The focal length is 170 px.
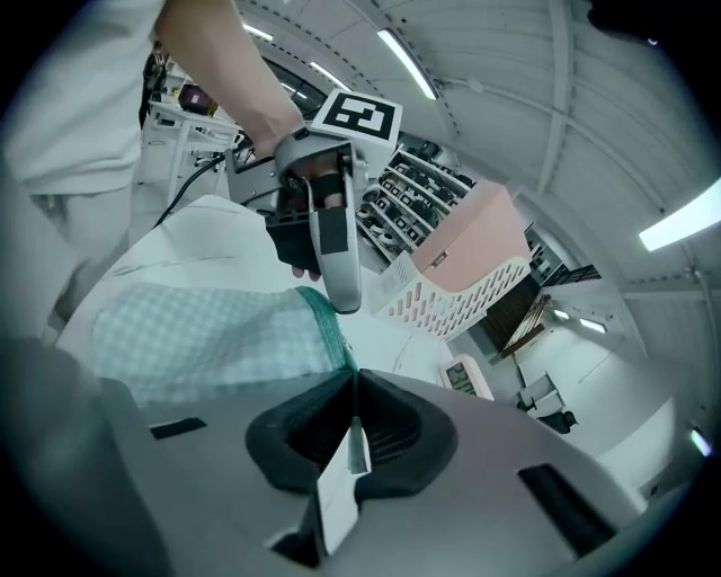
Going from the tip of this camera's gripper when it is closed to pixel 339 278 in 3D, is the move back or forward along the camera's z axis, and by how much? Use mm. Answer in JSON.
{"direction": "forward", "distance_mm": 21}

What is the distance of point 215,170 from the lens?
1.553m

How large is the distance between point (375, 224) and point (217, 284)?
3.509 meters

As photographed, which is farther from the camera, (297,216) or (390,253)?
(390,253)

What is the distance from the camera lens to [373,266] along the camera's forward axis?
2628mm

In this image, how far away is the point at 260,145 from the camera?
11.1cm

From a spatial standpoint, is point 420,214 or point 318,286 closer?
point 318,286

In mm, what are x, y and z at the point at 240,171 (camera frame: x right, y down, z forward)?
(-100, -98, 113)

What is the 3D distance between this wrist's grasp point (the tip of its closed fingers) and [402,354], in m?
0.243

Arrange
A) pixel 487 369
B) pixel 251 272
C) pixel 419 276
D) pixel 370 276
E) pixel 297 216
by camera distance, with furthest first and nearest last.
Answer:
1. pixel 487 369
2. pixel 370 276
3. pixel 419 276
4. pixel 251 272
5. pixel 297 216

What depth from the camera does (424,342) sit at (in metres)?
0.397

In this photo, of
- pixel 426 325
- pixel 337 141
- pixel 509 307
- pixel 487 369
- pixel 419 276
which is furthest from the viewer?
pixel 509 307

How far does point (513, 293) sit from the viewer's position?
322.2 centimetres

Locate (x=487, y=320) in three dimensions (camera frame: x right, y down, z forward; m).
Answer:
(3.056, 0.826, 3.411)

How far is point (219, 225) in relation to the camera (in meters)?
0.235

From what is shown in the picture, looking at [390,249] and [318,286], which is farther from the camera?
[390,249]

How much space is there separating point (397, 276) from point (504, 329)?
451.0 cm

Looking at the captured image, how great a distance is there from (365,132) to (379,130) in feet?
0.037

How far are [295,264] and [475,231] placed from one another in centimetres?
27.4

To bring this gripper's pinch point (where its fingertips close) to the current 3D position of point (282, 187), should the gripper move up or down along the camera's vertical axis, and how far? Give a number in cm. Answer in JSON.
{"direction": "up", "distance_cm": 13.3}

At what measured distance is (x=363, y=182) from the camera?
5.64 inches

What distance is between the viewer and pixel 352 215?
119 millimetres

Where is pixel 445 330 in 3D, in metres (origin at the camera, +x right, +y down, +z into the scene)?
(0.231, 0.119, 0.410)

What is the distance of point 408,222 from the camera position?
9.744ft

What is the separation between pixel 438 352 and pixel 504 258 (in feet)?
0.900

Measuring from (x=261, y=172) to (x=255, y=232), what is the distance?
0.206 meters

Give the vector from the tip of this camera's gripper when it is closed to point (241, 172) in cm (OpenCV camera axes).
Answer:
(-9.1, -14.8, 0.5)
